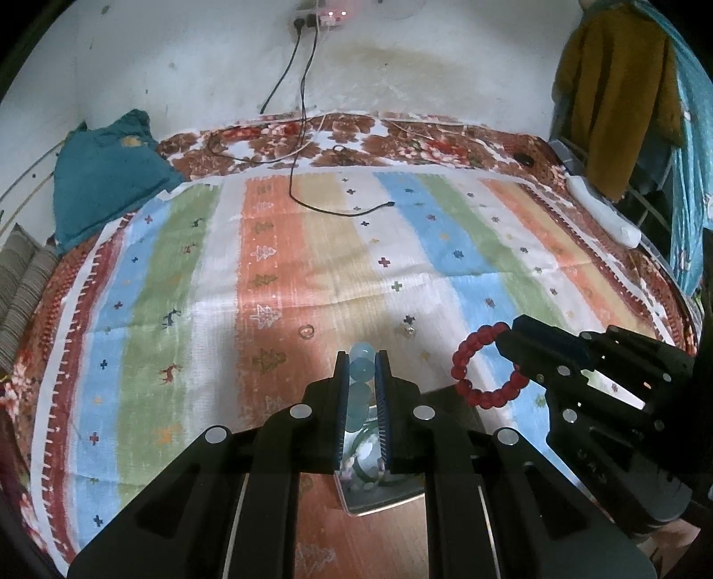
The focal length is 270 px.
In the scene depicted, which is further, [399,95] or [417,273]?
[399,95]

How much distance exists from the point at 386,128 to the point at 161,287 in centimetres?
81.9

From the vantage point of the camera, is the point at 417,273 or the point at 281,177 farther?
the point at 281,177

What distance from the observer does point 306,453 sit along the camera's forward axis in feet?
0.214

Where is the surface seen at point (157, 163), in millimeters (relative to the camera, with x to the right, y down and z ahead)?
(-563, -359, 536)

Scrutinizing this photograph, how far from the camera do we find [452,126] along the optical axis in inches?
35.04

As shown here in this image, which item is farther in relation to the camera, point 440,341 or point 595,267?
point 595,267

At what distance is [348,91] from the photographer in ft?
2.548

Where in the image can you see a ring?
(306, 331)

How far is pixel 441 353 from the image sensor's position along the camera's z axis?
34.0 centimetres

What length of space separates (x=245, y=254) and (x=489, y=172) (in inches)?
31.66

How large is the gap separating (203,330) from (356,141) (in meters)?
0.710

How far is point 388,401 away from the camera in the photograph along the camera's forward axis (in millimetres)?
85

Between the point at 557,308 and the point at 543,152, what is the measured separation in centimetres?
89.0

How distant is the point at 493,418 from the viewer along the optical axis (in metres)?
0.278

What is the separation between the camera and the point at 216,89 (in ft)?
2.100

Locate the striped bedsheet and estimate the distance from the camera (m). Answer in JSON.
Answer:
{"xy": [312, 250], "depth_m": 0.443}

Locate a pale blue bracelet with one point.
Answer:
(362, 370)

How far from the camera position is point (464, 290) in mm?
404

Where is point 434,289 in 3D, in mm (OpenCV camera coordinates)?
(109, -6, 401)

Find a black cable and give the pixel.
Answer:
(340,214)
